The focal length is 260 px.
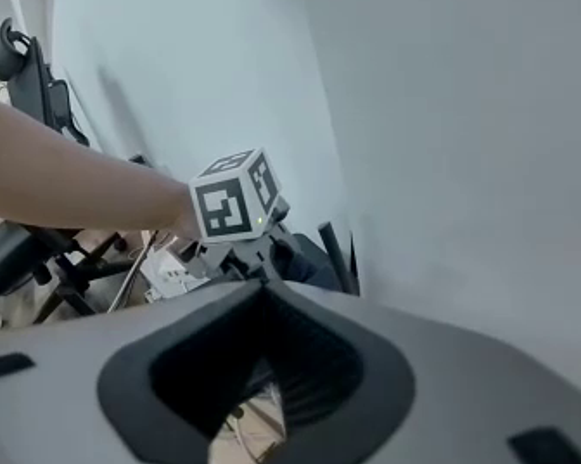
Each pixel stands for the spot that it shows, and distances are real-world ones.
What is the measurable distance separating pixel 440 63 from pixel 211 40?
37.9cm

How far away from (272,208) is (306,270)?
3.31 inches

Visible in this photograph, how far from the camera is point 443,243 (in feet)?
0.590

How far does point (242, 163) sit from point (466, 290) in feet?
0.715

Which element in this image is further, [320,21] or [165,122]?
[165,122]

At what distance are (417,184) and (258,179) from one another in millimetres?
144

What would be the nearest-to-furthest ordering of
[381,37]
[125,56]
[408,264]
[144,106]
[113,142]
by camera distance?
[381,37], [408,264], [125,56], [144,106], [113,142]

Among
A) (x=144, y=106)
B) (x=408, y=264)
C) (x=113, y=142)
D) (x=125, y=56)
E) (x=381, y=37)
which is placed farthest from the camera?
(x=113, y=142)

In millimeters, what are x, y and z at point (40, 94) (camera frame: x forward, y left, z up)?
(541, 812, 387)

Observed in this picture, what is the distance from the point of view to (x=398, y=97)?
0.126 metres

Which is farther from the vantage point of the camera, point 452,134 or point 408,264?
point 408,264

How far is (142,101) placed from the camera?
659mm

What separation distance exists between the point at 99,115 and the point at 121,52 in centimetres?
95.1

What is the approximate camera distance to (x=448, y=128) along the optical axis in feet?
0.405

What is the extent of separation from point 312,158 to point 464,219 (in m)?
0.260

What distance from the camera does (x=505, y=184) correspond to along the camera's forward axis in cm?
12.6

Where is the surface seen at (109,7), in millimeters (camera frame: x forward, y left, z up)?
(426, 489, 571)

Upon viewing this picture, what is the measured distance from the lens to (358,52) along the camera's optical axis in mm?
119

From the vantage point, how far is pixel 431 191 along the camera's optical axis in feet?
0.516

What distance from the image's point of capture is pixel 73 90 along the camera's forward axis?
4.879ft

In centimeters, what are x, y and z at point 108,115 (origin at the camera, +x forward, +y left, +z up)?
(106.3, 95.2, 55.6)

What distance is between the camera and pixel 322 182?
15.93 inches
